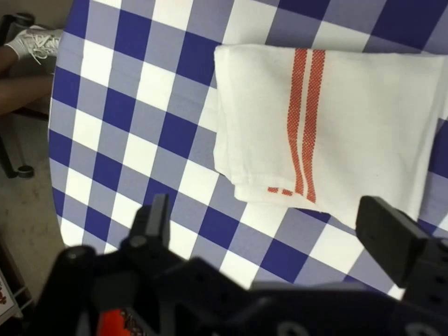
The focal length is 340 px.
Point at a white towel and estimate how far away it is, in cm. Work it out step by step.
Location: (329, 112)
Edge pixels: (217, 131), (431, 143)
Apparent size = sqrt((431 - 217)^2 + (143 - 131)^2) = 214 px
Real size ≈ 19.6 cm
Depth = focal length * real size / apparent size = 340 * 19.6 / 214 = 31.1 cm
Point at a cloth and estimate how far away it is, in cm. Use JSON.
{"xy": [132, 138], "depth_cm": 42.5}
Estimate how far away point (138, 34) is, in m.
0.376
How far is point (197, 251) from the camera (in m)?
0.441
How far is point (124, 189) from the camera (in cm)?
45.8
